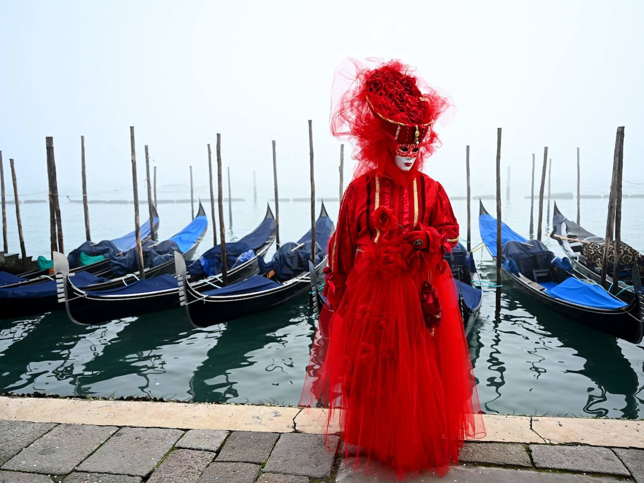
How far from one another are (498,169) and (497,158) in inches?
6.6

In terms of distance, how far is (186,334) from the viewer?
19.5 ft

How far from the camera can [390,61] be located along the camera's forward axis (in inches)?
67.4

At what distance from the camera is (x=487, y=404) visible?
3980 mm

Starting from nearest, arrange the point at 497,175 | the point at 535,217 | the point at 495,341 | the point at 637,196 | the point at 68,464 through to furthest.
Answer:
the point at 68,464
the point at 495,341
the point at 497,175
the point at 535,217
the point at 637,196

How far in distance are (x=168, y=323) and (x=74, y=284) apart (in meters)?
1.31

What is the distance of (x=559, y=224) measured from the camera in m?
11.6

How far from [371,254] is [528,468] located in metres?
0.85

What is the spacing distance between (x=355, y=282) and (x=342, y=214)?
0.81ft

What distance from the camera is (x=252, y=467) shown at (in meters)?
1.61

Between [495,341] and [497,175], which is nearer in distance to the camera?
[495,341]

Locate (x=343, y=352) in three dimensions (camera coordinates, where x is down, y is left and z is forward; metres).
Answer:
(0.39, -0.07, 1.70)

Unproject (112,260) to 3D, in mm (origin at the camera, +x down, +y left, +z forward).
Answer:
(325, 3528, 8091)

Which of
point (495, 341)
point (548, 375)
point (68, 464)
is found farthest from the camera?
point (495, 341)

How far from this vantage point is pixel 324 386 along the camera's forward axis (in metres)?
1.79

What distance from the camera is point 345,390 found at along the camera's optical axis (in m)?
1.69

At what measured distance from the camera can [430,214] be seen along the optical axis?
1.69 metres

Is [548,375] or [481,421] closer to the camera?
[481,421]

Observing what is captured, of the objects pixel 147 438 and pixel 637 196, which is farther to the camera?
pixel 637 196

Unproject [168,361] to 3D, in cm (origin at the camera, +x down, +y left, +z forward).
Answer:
(127, 162, 509)

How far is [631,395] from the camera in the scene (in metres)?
4.22

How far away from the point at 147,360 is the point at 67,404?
122 inches

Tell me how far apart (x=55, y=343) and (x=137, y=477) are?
190 inches
